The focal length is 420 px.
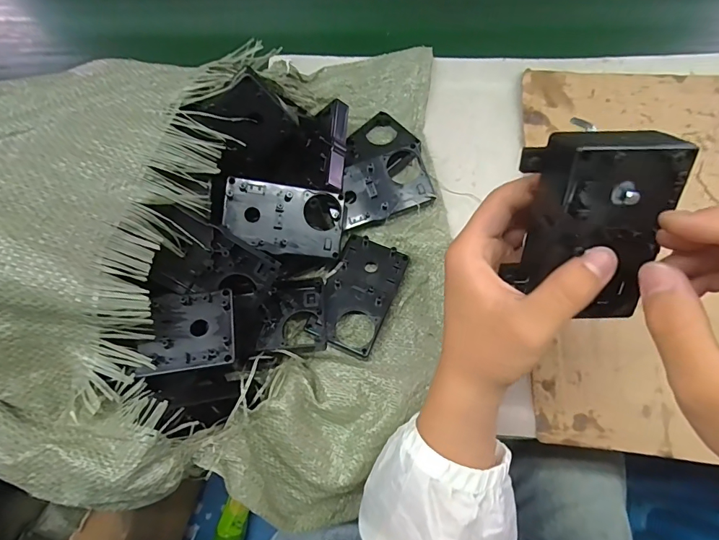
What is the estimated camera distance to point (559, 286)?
0.21 metres

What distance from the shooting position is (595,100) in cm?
44.7

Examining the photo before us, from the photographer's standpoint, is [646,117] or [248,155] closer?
[248,155]

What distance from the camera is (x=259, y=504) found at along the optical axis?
29.2cm

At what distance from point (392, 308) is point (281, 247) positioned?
0.362 feet

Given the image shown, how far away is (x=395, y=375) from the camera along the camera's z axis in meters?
0.34

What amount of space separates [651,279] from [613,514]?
0.36 meters

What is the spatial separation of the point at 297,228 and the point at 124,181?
0.13 meters

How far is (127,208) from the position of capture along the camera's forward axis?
0.28 metres

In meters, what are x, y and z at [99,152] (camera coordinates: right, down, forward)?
(-0.181, -0.082, 0.289)

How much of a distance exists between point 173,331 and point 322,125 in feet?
0.81

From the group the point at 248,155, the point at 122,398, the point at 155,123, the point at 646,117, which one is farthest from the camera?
the point at 646,117

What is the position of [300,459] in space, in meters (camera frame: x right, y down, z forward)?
(-0.044, 0.142, 0.311)

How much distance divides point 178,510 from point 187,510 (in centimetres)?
4.8

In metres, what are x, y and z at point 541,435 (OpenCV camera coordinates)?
(0.140, 0.128, 0.321)

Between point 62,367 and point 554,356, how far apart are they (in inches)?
14.30

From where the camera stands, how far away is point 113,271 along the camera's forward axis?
0.27 metres

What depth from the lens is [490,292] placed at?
24.1cm

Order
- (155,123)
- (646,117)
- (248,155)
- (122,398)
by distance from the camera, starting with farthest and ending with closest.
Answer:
(646,117) → (248,155) → (155,123) → (122,398)

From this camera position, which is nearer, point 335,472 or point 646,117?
point 335,472

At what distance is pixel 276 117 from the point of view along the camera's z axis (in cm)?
34.3

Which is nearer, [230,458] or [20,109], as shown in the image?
[230,458]

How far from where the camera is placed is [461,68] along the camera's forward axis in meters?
0.47
